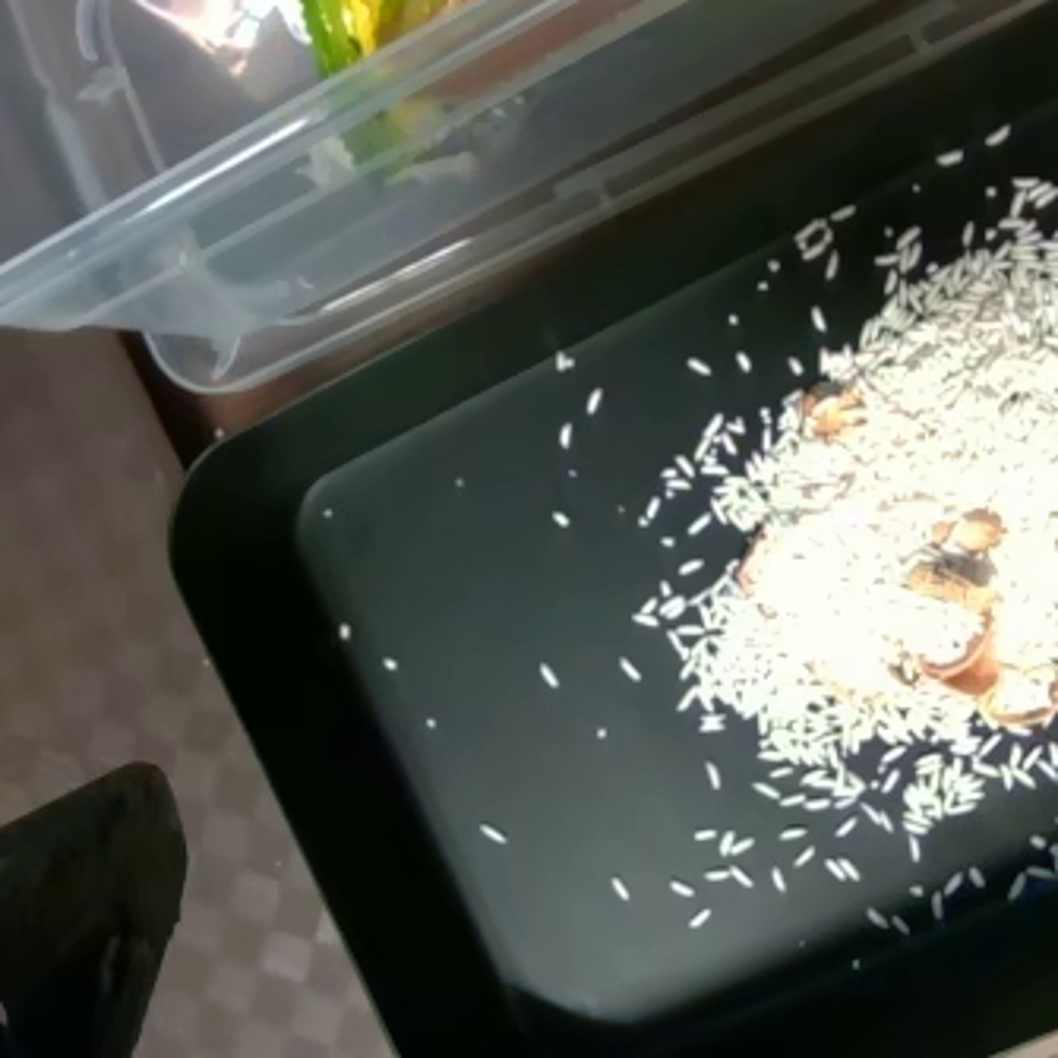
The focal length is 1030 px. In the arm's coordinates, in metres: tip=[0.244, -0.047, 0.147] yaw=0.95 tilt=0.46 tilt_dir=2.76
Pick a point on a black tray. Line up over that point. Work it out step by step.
Black tray: pixel (336, 532)
Spot straight below the gripper: (750, 643)
Gap right in the picture ≈ -0.107 m
Gap up in the picture ≈ 0.026 m
Picture right, in the arm's axes = (cos(yaw), sin(yaw)) = (cos(0.95), sin(0.95)) = (0.582, 0.813)
Picture up, in the arm's axes = (-sin(yaw), cos(yaw)) = (-0.813, 0.582)
Move = gap right * picture right + gap up * picture up = -0.107 * (0.582, 0.813) + 0.026 * (-0.813, 0.582) = (-0.083, -0.072) m
Target = tip + move = (0.244, -0.047) + (-0.083, -0.072) = (0.161, -0.119) m
Distance to move = sqrt((-0.083)^2 + (-0.072)^2) = 0.110 m
Lined up before moving (within 0.02 m)? 0.110 >= 0.02, so no
